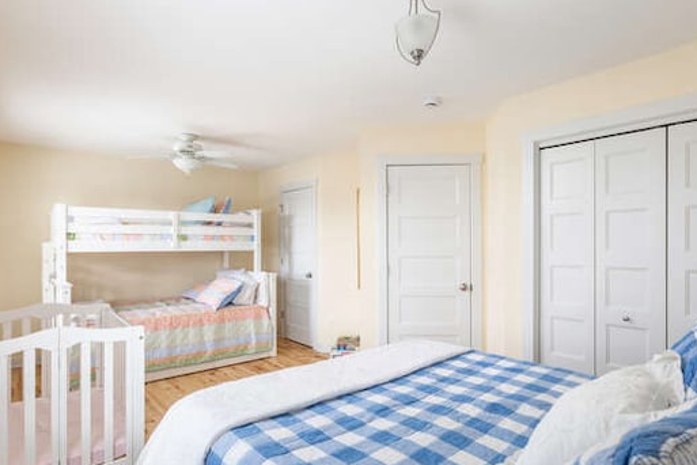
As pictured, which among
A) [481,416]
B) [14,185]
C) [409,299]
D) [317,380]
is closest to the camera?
[481,416]

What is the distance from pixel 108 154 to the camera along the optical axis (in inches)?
189

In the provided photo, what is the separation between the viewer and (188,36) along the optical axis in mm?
2157

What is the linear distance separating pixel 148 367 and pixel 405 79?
127 inches

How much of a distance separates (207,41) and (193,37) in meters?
0.07

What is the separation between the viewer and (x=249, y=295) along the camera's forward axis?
4683mm

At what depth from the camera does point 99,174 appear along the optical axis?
4.81 meters

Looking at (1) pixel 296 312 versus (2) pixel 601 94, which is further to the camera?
(1) pixel 296 312

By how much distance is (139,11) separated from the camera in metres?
1.95

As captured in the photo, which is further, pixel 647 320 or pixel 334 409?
pixel 647 320

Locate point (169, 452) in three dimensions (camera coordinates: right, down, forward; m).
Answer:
(-0.62, 0.76, 1.48)

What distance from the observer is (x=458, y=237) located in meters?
3.49

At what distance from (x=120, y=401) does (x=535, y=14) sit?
119 inches

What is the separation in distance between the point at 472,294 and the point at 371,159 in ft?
4.69

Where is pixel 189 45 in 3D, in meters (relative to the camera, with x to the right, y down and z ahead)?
(-0.81, -0.96, 2.26)

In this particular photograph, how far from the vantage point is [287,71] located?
8.42ft

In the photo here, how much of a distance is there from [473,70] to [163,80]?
1.89 m

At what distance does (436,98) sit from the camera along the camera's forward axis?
297 centimetres

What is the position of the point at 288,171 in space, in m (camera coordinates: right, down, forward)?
(-0.73, -0.74, 5.35)

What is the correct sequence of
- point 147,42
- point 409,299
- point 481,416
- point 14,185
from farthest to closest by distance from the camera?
point 14,185, point 409,299, point 147,42, point 481,416

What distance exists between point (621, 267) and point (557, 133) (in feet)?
3.06

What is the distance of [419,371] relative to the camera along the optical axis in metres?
1.96

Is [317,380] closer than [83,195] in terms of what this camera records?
Yes
